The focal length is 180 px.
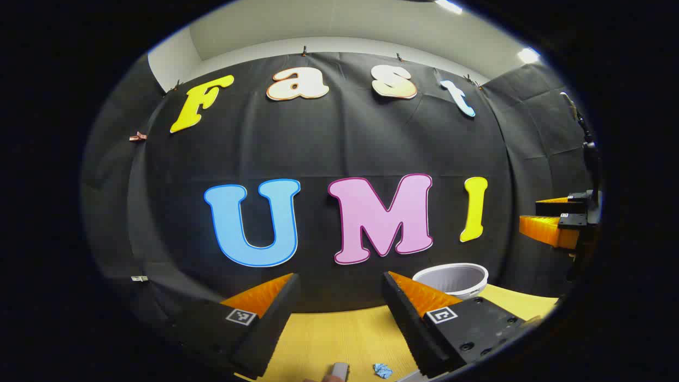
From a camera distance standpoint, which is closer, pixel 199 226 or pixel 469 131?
pixel 199 226

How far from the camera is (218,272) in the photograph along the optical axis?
47.4cm

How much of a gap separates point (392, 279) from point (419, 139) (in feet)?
2.07

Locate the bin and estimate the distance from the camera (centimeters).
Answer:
[452, 279], 41.7 centimeters

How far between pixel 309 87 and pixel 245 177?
0.46m

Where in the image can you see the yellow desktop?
(328, 335)

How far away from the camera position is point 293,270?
0.52 metres

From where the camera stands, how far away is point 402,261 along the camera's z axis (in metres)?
0.56

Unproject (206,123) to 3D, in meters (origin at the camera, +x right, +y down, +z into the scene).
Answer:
(-0.531, -0.310, 0.503)

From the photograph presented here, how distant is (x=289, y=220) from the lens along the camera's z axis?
0.52 m

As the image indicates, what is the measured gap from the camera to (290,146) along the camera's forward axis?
21.63 inches

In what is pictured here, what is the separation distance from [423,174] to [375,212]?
9.58 inches

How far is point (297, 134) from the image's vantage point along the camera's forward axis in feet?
1.83

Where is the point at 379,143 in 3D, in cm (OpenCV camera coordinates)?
(14.0, -19.3, 58.7)

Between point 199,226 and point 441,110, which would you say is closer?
point 199,226

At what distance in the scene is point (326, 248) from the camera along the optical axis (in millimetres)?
538

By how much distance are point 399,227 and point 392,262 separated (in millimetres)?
152

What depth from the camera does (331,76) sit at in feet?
1.99
